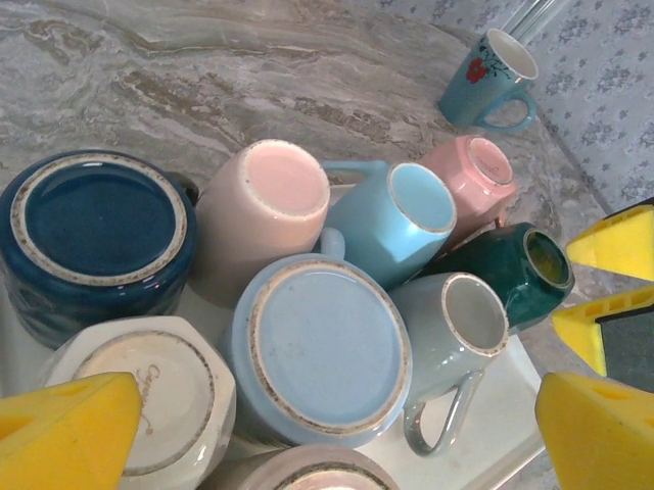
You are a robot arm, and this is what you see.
gripper line-up move for the dark blue mug located at column 92, row 229	109 mm to the left, 2 mm up.
large light blue mug (x, y)	column 322, row 352
the white mug located at column 153, row 393 distance from fingertips	77 mm.
